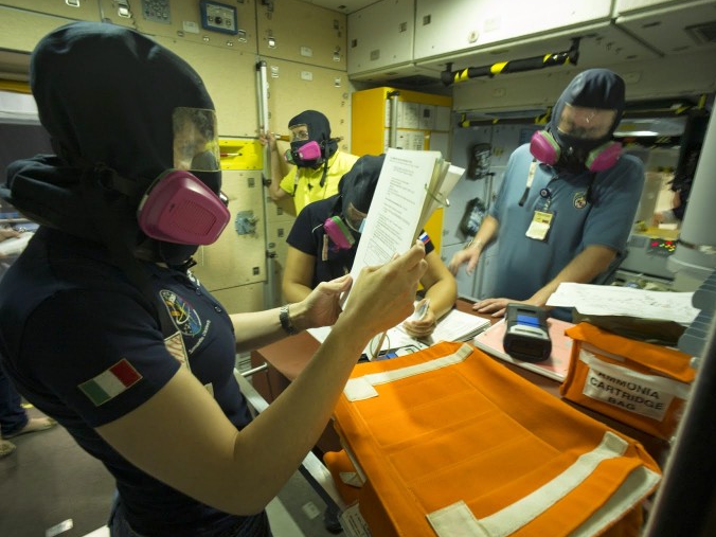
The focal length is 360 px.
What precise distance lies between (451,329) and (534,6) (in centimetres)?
239

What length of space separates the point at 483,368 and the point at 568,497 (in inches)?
15.7

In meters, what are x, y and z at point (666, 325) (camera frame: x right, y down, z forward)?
(0.77, 0.14, 0.90)

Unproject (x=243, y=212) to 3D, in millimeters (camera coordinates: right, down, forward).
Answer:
(-1191, -580, 3703)

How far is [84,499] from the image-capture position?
93.8 inches

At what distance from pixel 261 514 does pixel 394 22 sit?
3.96m

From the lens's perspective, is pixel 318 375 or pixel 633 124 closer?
pixel 318 375

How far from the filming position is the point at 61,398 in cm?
62

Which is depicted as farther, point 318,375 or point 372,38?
point 372,38

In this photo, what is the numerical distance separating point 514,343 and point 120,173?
121 cm

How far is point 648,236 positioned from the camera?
3.17 meters

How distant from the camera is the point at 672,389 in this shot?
0.81m

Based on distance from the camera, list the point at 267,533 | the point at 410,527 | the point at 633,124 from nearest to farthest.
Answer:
the point at 410,527, the point at 267,533, the point at 633,124

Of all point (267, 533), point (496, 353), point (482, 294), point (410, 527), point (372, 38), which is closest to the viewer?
point (410, 527)

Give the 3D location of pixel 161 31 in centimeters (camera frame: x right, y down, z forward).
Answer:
(-159, -191, 287)

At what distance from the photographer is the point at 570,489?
632 millimetres

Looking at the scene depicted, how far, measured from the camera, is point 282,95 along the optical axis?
367 centimetres

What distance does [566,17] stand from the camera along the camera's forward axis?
231 centimetres

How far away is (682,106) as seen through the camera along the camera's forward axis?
2713 millimetres

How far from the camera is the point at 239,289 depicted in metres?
3.86

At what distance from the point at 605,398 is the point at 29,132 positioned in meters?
5.33

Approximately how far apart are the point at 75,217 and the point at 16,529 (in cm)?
274

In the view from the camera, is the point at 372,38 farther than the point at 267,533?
Yes
